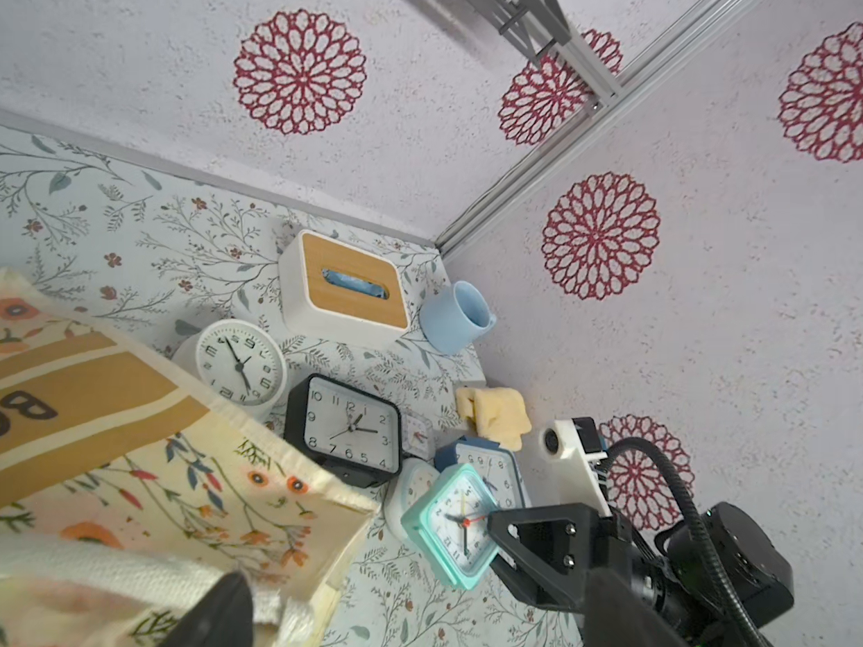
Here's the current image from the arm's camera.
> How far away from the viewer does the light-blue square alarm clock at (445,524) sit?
around 32.1 cm
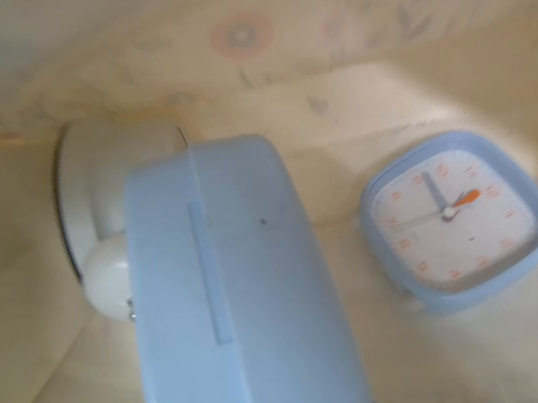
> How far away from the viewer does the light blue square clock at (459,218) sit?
around 20.3 cm
